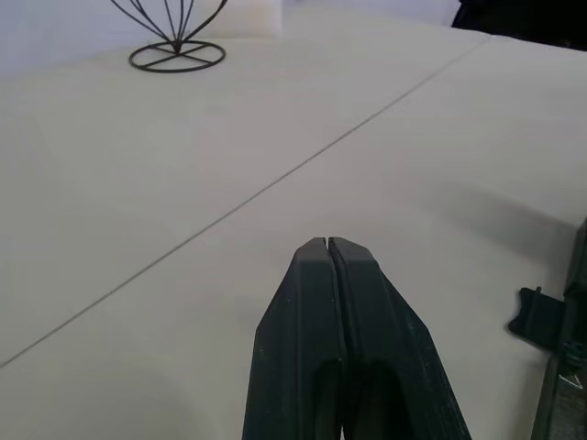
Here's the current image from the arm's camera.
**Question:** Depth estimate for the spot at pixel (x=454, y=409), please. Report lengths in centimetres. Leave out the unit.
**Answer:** 5.5

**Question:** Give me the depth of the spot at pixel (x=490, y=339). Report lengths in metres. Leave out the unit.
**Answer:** 0.176

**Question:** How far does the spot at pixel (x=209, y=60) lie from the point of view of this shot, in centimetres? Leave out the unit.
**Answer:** 46.0

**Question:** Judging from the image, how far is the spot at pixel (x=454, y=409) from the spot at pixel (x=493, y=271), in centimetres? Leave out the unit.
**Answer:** 17.5

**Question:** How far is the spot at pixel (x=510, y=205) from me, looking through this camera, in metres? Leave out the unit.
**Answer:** 0.249

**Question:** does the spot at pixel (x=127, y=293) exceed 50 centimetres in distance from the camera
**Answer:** no

